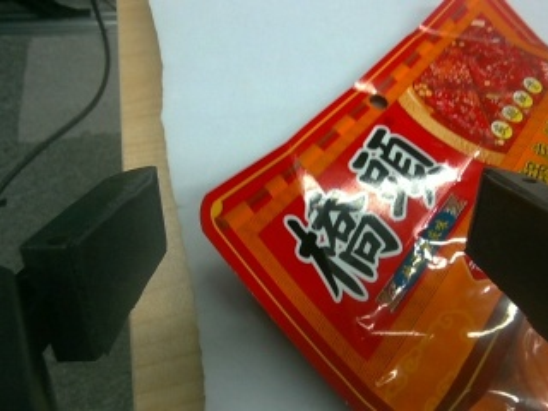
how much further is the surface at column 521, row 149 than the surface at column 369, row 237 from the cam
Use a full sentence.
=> Seen from the camera, the surface at column 521, row 149 lies further off than the surface at column 369, row 237 by about 2.1cm.
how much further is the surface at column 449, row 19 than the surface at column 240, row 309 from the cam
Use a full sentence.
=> Seen from the camera, the surface at column 449, row 19 lies further off than the surface at column 240, row 309 by about 5.6cm.
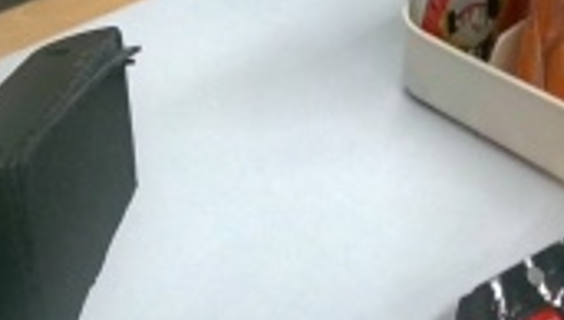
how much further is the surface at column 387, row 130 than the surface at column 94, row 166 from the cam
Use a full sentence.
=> Seen from the camera, the surface at column 387, row 130 lies further off than the surface at column 94, row 166 by about 29.9cm.
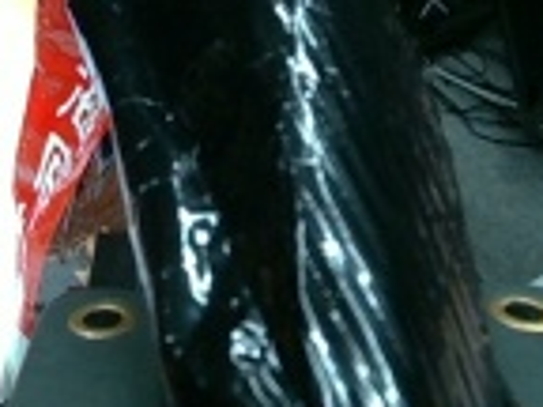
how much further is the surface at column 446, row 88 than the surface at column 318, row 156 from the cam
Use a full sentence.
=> Seen from the camera, the surface at column 446, row 88 lies further off than the surface at column 318, row 156 by about 190.7cm.
